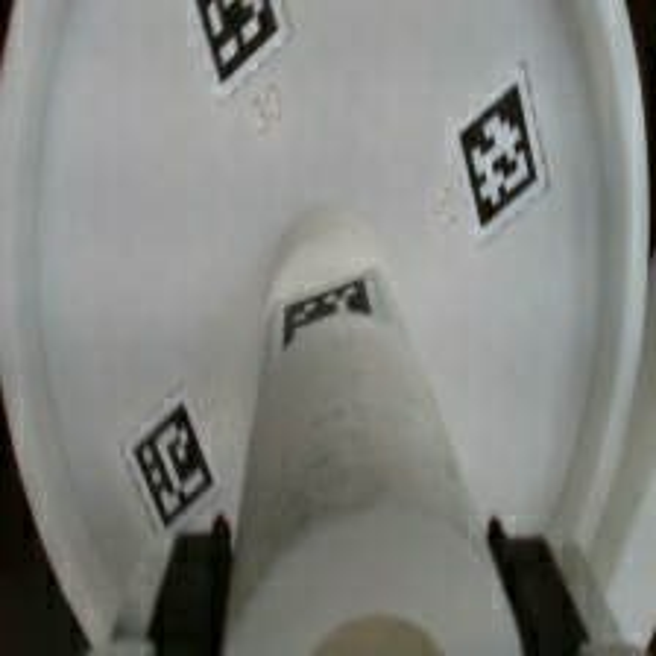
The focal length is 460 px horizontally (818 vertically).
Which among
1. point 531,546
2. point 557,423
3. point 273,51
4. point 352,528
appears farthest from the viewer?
point 557,423

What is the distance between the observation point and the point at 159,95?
14.4 cm

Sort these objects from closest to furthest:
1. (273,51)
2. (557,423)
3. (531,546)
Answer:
(531,546) < (273,51) < (557,423)

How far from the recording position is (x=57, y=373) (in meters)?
0.156

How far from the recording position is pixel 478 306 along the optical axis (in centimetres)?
16.3

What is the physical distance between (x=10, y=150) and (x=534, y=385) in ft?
0.579

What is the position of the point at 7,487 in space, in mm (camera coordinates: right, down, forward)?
(-115, 33, 164)

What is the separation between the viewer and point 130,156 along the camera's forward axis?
0.481 feet

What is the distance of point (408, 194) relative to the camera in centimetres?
15.5

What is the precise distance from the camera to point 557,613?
0.261 ft

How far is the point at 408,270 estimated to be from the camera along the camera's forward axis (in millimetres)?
160

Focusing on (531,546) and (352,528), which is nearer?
(352,528)

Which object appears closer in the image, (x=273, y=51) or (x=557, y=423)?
(x=273, y=51)

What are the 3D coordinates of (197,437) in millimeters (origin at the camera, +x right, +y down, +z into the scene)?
(-48, 23, 164)

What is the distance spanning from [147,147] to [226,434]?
0.060 metres

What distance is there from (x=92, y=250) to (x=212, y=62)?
2.06 inches

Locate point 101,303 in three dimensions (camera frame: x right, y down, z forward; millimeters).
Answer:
(-77, -4, 154)

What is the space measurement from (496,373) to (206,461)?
0.347ft

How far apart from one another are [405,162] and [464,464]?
0.067 metres

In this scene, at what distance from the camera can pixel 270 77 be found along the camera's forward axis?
0.478 ft

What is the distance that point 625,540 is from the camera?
0.158m

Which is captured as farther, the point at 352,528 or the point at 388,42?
the point at 388,42

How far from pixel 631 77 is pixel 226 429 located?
0.144m
